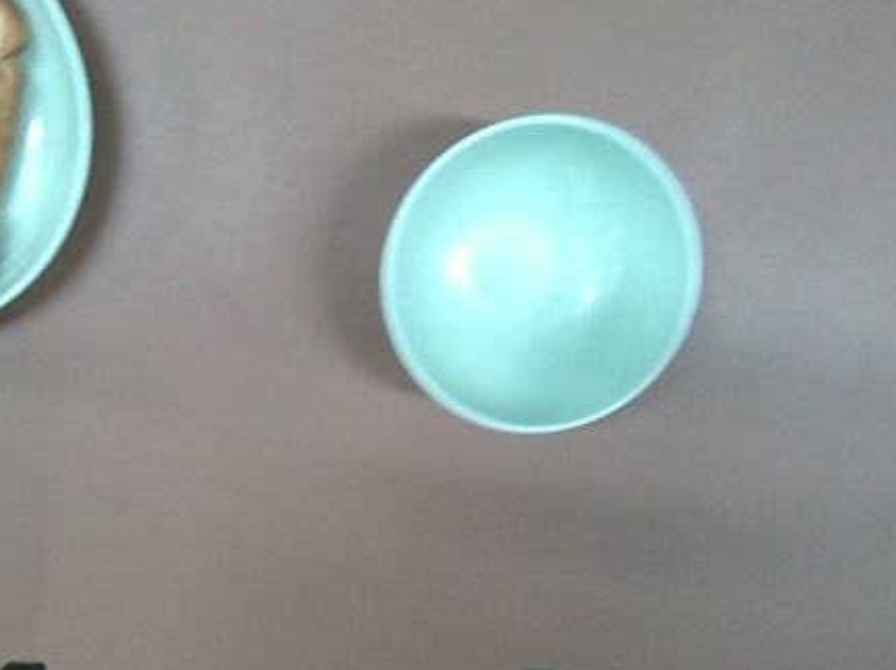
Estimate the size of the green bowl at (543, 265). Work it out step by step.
True span ≈ 13.8 cm
Edge pixels: (381, 273), (700, 273)
Span in pixels = 700 - 381 = 319 px
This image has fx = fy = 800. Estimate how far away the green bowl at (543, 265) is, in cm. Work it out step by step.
Distance = focal length * true span / span in pixels = 800 * 13.8 / 319 = 34.6 cm
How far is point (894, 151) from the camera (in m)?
0.381
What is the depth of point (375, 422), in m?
0.414
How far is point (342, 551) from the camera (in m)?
0.429
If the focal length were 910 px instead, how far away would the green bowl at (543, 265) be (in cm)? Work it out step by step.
Distance = focal length * true span / span in pixels = 910 * 13.8 / 319 = 39.4 cm
